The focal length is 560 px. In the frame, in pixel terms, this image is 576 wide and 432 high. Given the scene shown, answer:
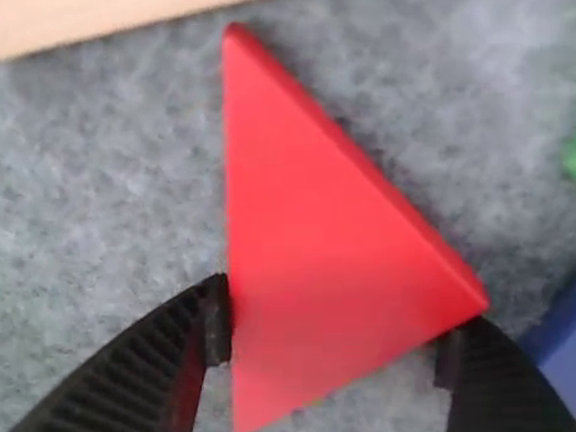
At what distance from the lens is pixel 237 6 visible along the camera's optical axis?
0.296 feet

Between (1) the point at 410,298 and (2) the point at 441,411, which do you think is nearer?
(1) the point at 410,298

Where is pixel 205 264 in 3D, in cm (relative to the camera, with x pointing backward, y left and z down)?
(-12.0, 1.7, 1.0)

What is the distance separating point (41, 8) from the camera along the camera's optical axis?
8.5cm

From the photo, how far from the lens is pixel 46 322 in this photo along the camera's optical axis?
136 millimetres

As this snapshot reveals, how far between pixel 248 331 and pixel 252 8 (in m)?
0.063

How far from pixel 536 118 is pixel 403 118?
0.021 metres

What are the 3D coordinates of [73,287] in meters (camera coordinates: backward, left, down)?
(-0.129, 0.049, 0.016)

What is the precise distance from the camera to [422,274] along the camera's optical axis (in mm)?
100

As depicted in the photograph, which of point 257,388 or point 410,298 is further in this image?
point 257,388

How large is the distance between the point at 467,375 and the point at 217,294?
4.8 cm

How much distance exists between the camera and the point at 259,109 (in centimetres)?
8.8

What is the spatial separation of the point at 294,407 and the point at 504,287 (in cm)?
5.2

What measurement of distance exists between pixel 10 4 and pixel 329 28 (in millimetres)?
50

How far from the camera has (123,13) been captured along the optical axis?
84mm

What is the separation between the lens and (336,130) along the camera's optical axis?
0.094m

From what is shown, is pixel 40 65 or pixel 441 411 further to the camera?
pixel 441 411

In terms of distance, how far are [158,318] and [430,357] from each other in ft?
0.194

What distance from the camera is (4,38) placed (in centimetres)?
8.8

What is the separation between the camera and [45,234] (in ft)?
0.401

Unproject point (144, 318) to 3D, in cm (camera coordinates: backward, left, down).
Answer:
(-10.4, 2.7, 1.9)
